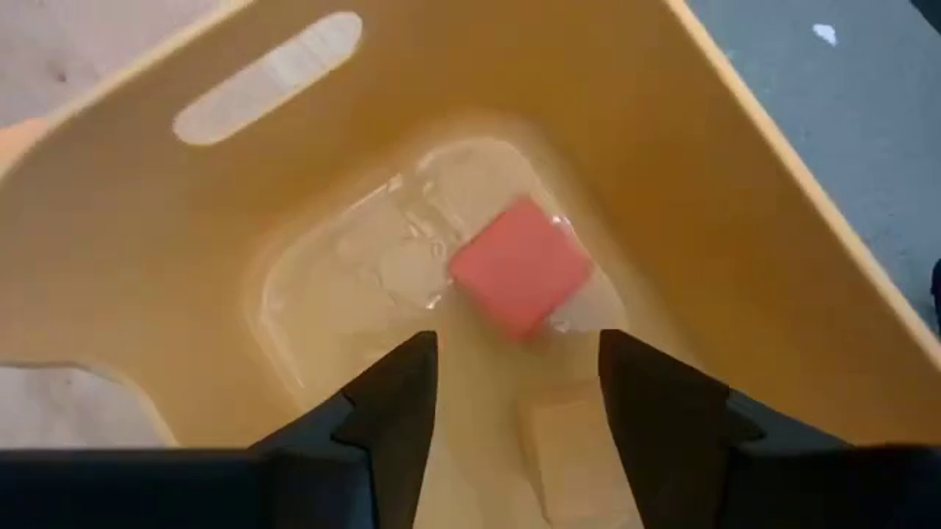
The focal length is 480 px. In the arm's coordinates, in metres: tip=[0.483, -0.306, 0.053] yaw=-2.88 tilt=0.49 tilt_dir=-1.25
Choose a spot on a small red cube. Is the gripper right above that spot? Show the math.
Small red cube: pixel (518, 271)
Spot straight below the gripper: (510, 344)
Error right in the picture ≈ 0.001 m
Error up in the picture ≈ 0.019 m
Picture right, in the arm's axes = (cos(yaw), sin(yaw)) = (cos(-2.88), sin(-2.88)) = (-0.966, -0.259)
Picture up, in the arm's axes = (-sin(yaw), cos(yaw)) = (0.259, -0.966)
Move = error right × picture right + error up × picture up = 0.001 × (-0.966, -0.259) + 0.019 × (0.259, -0.966) = (0.004, -0.019) m
New position = tip + move = (0.483, -0.306) + (0.004, -0.019) = (0.487, -0.325) m
Length of the move = √(0.004² + (-0.019)²) = 0.019 m
Lined up (within 0.02 m)? 0.019 < 0.02, so yes
